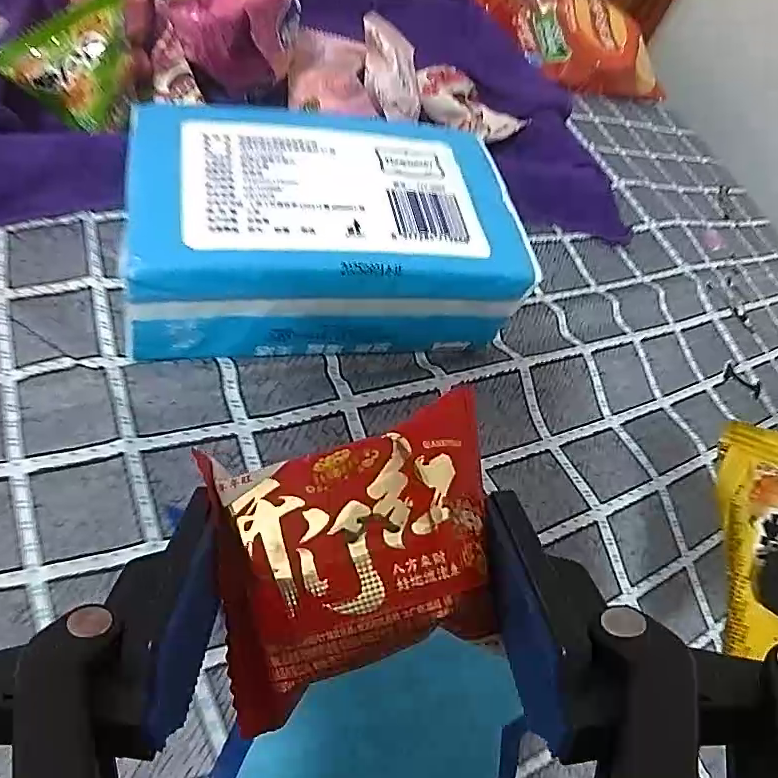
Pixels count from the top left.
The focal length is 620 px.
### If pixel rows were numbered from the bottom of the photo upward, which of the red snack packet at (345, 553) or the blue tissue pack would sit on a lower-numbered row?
the red snack packet

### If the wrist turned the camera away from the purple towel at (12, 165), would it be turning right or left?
right

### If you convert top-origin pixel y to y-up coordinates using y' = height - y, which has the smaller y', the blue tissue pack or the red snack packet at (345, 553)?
the red snack packet

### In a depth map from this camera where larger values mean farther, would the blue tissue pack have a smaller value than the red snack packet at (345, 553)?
no

